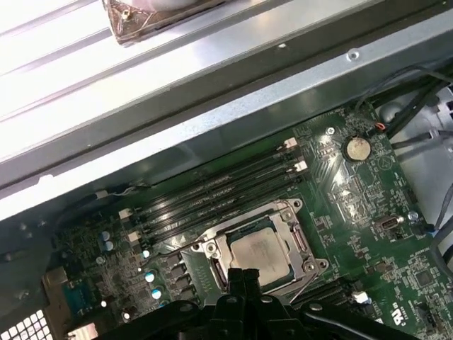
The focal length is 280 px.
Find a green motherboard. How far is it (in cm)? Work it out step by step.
Location: (163, 246)
Edge pixels: (103, 209), (424, 224)
Span in pixels = sqrt((424 - 103)^2 + (224 - 209)^2) = 321 px
Real span ≈ 27.8 cm
Depth = focal length * real span / span in pixels = 280 * 27.8 / 321 = 24.2 cm
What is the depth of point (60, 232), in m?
0.243
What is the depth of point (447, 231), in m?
0.205
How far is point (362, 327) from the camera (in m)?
0.096
